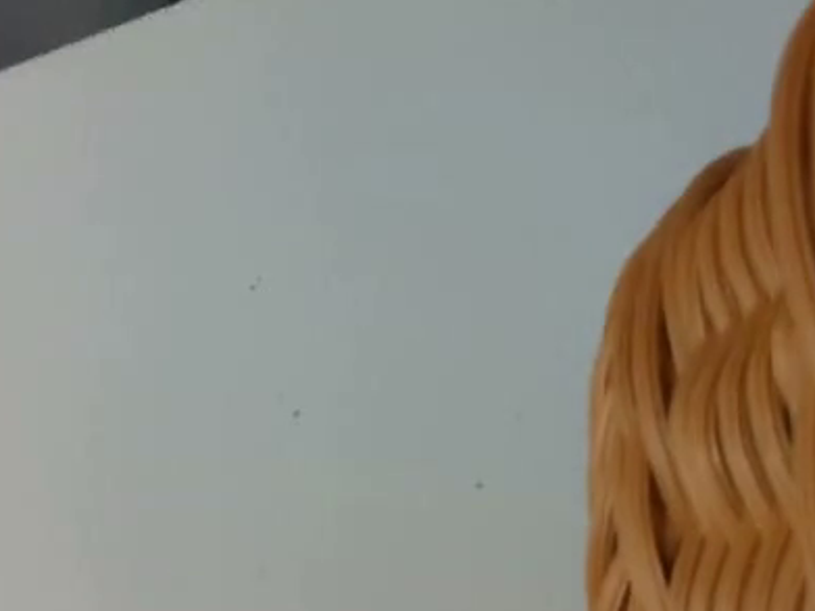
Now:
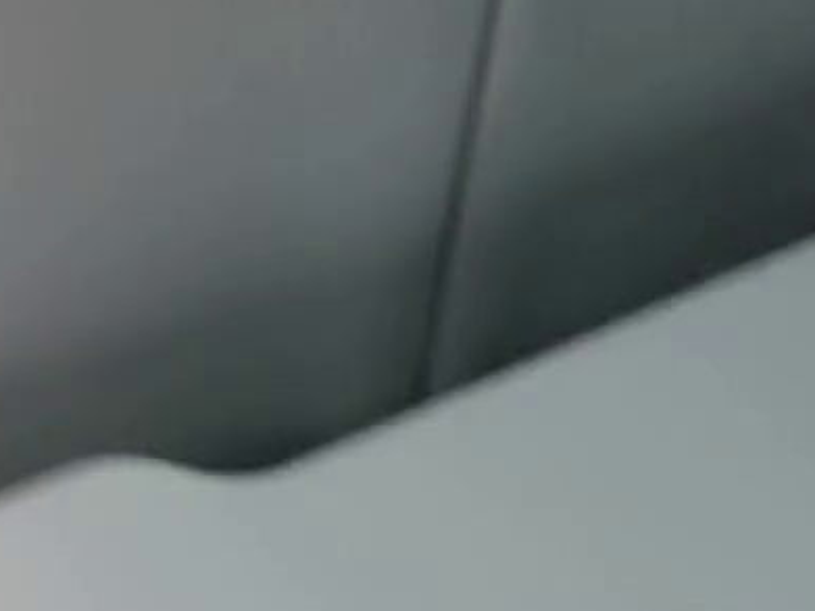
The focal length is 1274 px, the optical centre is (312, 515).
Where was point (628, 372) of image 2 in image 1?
[383, 21]
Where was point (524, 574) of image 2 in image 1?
[269, 231]
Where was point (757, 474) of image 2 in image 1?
[522, 127]
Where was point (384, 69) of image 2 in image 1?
out of view
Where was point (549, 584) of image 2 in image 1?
[296, 241]
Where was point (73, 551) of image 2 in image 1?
out of view
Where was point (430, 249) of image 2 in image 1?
out of view
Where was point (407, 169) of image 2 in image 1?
out of view
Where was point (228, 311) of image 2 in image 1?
out of view
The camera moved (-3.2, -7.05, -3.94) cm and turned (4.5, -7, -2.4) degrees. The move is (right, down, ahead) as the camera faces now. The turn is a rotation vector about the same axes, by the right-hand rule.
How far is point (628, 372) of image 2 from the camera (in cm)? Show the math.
In image 1: (383, 21)
Lens distortion: small
Without the rotation = (383, 21) rotated by (-4.5, 7, 2.4) degrees = (555, 133)
Shift in y = 133 - 372 = -239 px
Pixels from centre = 133 - 515 = -382 px
Depth = (focal length * move down - pixels from centre * move ahead) / shift = (1274 * (-7.05) - (-382) * (-3.94)) / (-239) = (-8981.7 - 1505.08) / (-239) = -10486.78 / (-239) = 43.9 cm
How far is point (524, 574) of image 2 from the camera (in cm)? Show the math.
In image 1: (269, 231)
Lens distortion: small
Without the rotation = (269, 231) rotated by (-4.5, 7, 2.4) degrees = (434, 335)
Shift in y = 335 - 574 = -239 px
Pixels from centre = 335 - 515 = -180 px
Depth = (focal length * move down - pixels from centre * move ahead) / shift = (1274 * (-7.05) - (-180) * (-3.94)) / (-239) = (-8981.7 - 709.2) / (-239) = -9690.9 / (-239) = 40.5 cm
